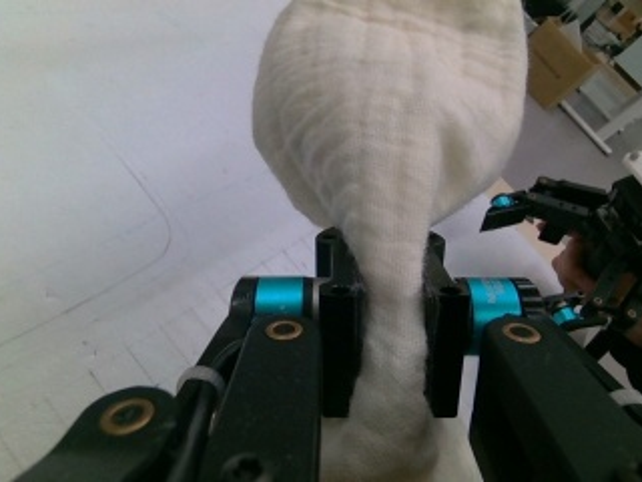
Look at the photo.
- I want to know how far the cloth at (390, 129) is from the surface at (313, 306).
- ~4.2 cm
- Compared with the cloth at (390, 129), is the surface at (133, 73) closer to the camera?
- no
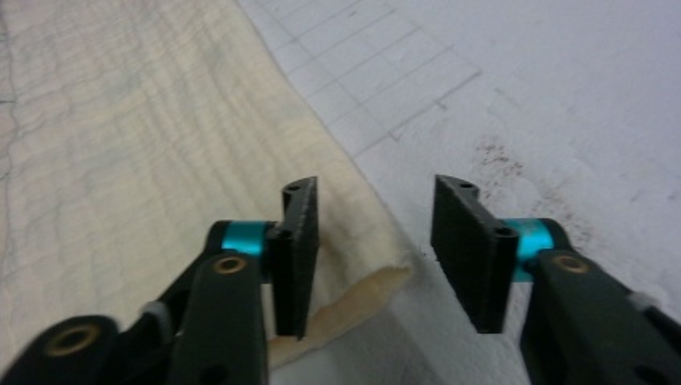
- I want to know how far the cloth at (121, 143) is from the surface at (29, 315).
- ~7.7 cm
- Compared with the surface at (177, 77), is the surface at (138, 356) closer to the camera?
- yes
